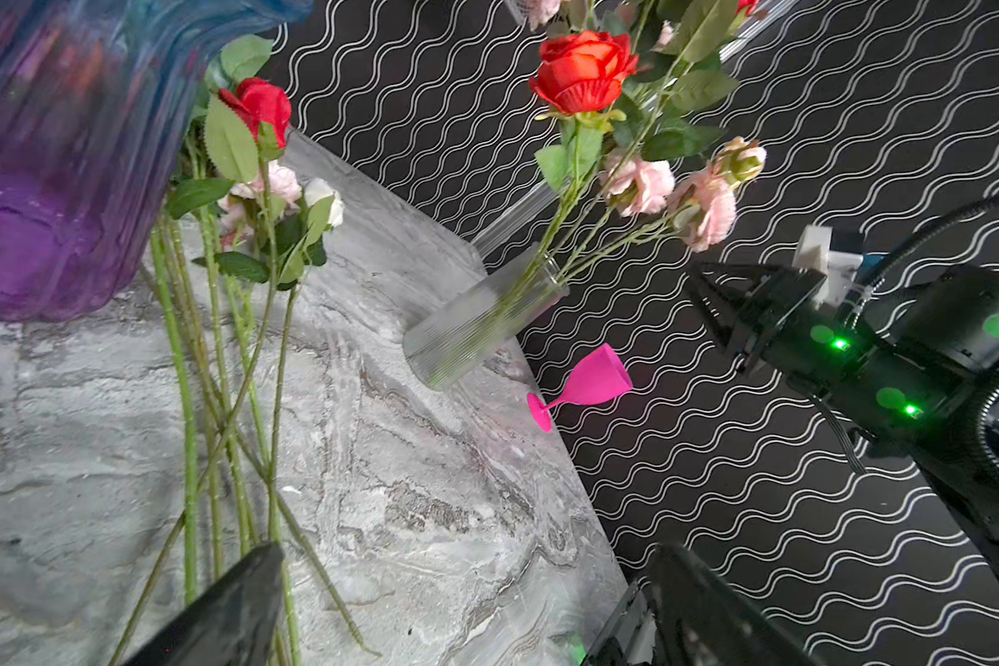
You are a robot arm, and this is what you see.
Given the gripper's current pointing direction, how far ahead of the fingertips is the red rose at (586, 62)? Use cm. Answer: 30.0 centimeters.
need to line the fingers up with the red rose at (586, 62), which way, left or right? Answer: Right.
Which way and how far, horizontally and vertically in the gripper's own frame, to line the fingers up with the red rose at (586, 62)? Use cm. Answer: Right 9.2 centimeters, up 12.5 centimeters.
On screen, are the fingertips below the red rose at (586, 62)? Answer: Yes.
